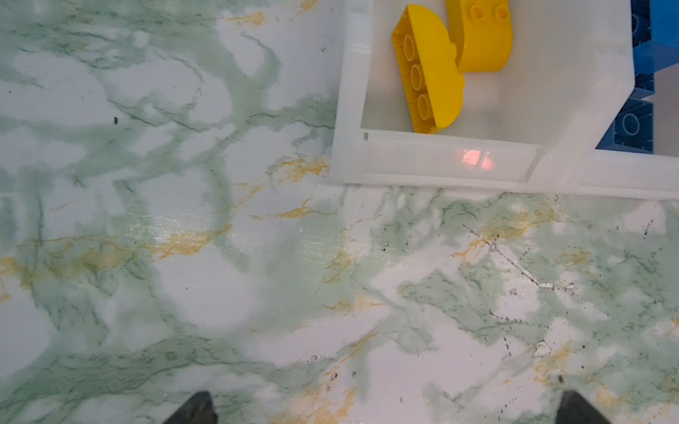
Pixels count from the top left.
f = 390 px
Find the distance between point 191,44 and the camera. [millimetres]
~213 millimetres
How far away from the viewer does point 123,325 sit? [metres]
~0.201 metres
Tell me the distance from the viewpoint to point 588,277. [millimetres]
~238 millimetres
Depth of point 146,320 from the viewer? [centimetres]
~20.3 centimetres
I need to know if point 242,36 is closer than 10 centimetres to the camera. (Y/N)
N
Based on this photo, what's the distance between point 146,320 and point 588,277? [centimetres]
~25.6 centimetres
